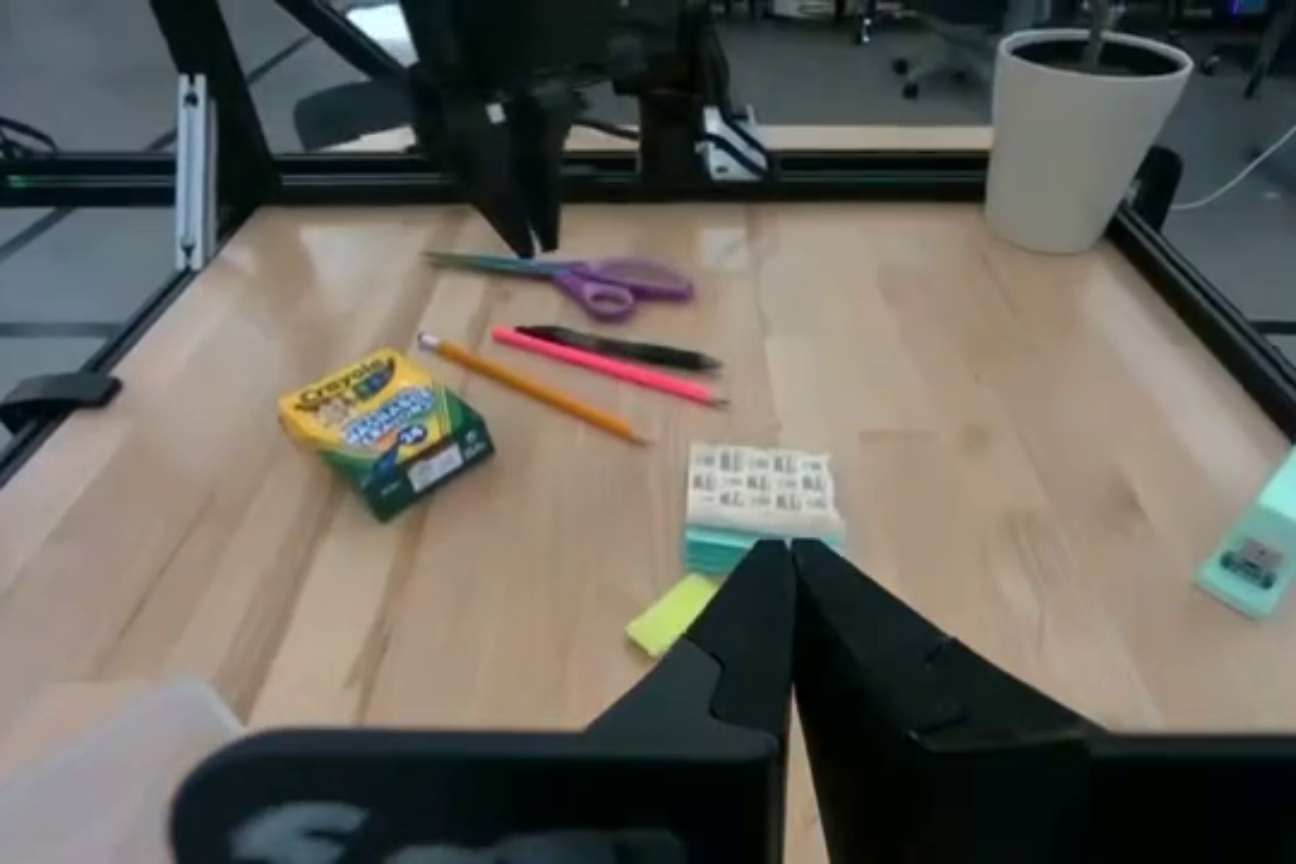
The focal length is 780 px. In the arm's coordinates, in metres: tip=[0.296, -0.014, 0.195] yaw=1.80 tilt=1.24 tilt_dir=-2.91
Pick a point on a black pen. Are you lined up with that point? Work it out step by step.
Black pen: at (661, 356)
Going straight down, the gripper lands: below the picture
Error right in the picture ≈ -0.042 m
Error up in the picture ≈ 0.341 m
Picture right, in the arm's axes = (cos(yaw), sin(yaw)) = (cos(1.80), sin(1.80)) = (-0.227, 0.974)
Picture up, in the arm's axes = (-sin(yaw), cos(yaw)) = (-0.974, -0.227)
Move = error right × picture right + error up × picture up = -0.042 × (-0.227, 0.974) + 0.341 × (-0.974, -0.227) = (-0.323, -0.118) m
Target = tip + move = (0.296, -0.014) + (-0.323, -0.118) = (-0.027, -0.132) m
Distance to move = √((-0.323)² + (-0.118)²) = 0.344 m
Lined up (within 0.02 m)? 0.344 ≥ 0.02, so no
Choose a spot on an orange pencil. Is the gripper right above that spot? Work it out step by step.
Orange pencil: at (430, 344)
Going straight down, the gripper lands: below the picture
Error right in the picture ≈ -0.193 m
Error up in the picture ≈ 0.354 m
Picture right, in the arm's axes = (cos(yaw), sin(yaw)) = (cos(1.80), sin(1.80)) = (-0.227, 0.974)
Picture up, in the arm's axes = (-sin(yaw), cos(yaw)) = (-0.974, -0.227)
Move = error right × picture right + error up × picture up = -0.193 × (-0.227, 0.974) + 0.354 × (-0.974, -0.227) = (-0.301, -0.268) m
Target = tip + move = (0.296, -0.014) + (-0.301, -0.268) = (-0.005, -0.282) m
Distance to move = √((-0.301)² + (-0.268)²) = 0.403 m
Lined up (within 0.02 m)? 0.403 ≥ 0.02, so no
